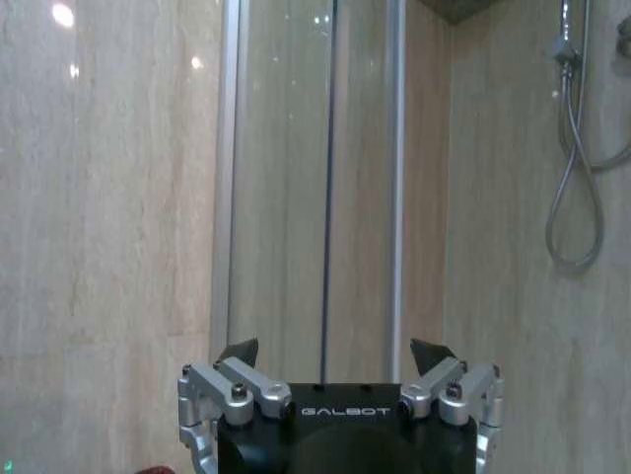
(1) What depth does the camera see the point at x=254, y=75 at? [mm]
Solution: 760
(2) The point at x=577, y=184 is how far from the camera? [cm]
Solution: 88.7
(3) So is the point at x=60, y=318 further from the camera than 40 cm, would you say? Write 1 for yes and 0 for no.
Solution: 1
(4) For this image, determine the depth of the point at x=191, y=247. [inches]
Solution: 27.9
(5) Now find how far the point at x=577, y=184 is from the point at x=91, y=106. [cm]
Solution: 118.4
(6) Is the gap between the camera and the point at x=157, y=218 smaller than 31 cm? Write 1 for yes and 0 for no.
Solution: 0
